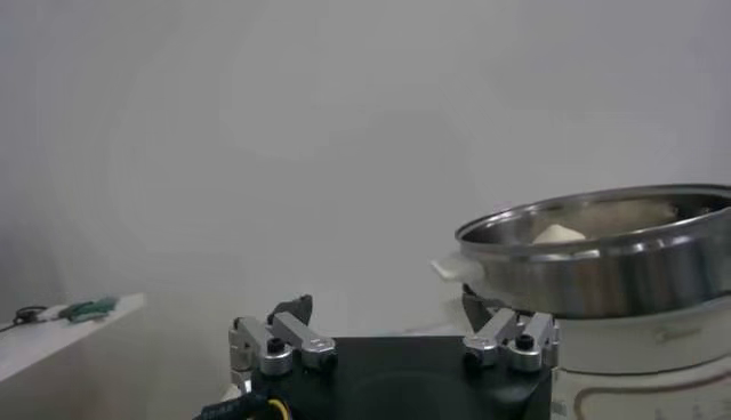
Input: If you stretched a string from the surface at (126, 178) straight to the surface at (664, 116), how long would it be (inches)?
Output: 41.3 inches
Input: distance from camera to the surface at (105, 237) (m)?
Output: 0.733 meters
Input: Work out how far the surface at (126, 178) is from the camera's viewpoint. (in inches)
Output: 28.5 inches
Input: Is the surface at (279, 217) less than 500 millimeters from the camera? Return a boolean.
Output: false
